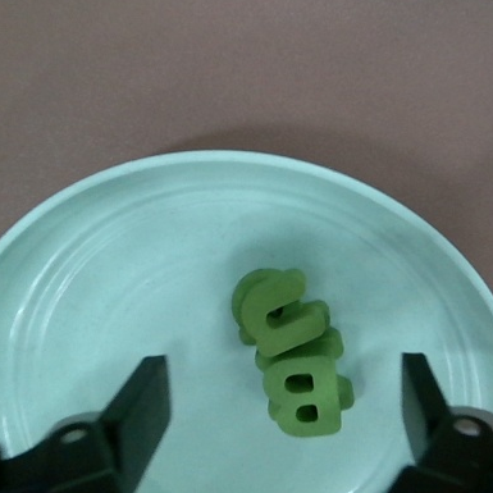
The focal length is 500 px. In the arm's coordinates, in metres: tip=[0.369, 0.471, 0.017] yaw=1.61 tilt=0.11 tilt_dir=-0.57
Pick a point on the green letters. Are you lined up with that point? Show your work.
Green letters: at (293, 366)
Going straight down, the gripper lands at: (285, 368)
Offset right in the picture ≈ 0.003 m
Offset up in the picture ≈ 0.001 m
Picture right, in the arm's axes = (cos(yaw), sin(yaw)) = (cos(1.61), sin(1.61)) = (-0.039, 0.999)
Picture up, in the arm's axes = (-sin(yaw), cos(yaw)) = (-0.999, -0.039)
Move = offset right * picture right + offset up * picture up = 0.003 * (-0.039, 0.999) + 0.001 * (-0.999, -0.039) = (-0.001, 0.003) m
Goal = tip + move = (0.369, 0.471) + (-0.001, 0.003) = (0.368, 0.474) m
Length of the move = sqrt((-0.001)^2 + 0.003^2) = 0.003 m
Lined up (within 0.02 m)? 0.003 < 0.02, so yes
